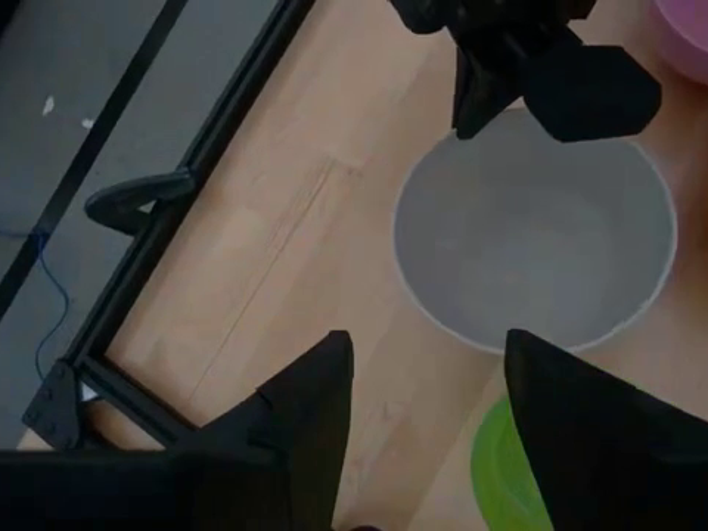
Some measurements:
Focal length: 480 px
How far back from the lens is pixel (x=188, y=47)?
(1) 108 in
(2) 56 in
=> 2
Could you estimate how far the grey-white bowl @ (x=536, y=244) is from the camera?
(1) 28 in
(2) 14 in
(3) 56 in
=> 2
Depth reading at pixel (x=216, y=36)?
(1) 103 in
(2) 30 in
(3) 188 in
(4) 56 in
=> 4
